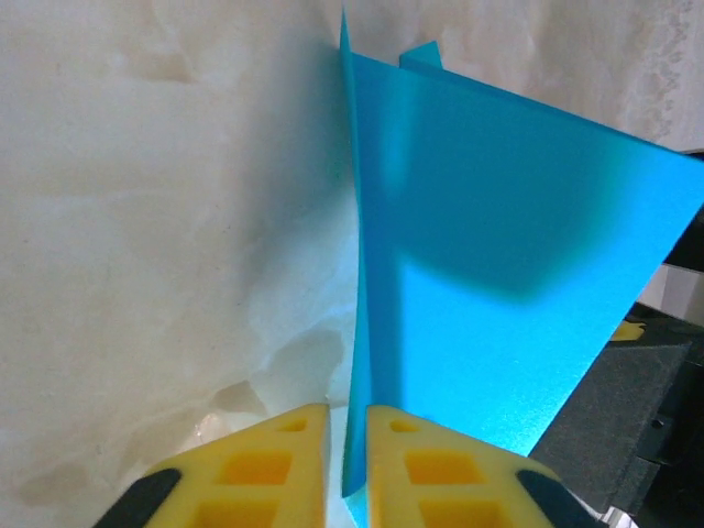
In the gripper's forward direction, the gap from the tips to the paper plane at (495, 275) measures 1 inch.
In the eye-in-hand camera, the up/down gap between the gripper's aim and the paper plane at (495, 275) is 1 inch up.
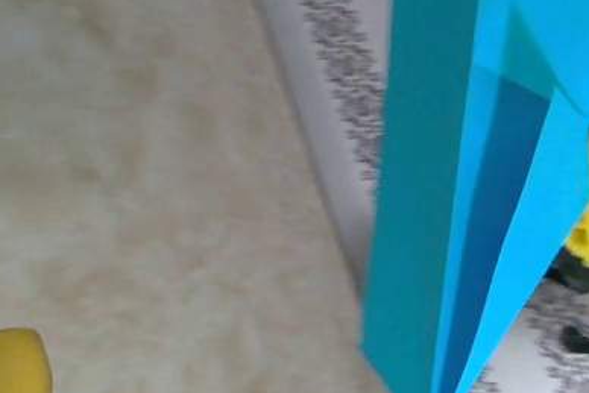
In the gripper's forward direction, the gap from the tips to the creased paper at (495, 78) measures 3 inches.
